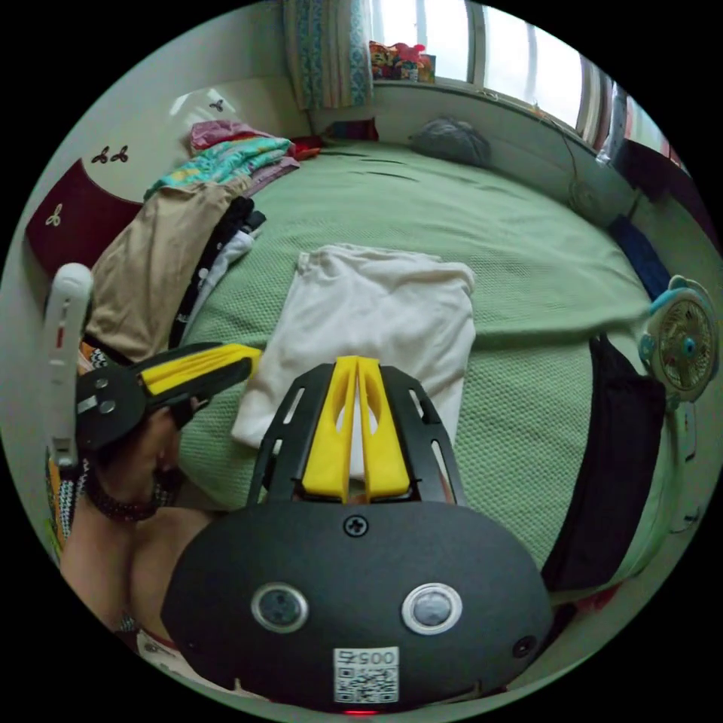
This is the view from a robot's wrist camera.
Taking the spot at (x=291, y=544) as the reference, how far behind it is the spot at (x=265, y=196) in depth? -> ~507 millimeters.
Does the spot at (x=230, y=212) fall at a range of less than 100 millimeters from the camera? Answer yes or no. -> No.
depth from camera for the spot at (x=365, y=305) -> ~291 millimeters.
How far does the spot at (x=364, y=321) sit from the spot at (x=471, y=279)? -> ~173 millimeters.
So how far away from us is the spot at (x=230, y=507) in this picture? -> ~225 millimeters.
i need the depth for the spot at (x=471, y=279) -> ~276 millimeters.
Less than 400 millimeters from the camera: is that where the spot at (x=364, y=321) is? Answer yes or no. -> Yes.
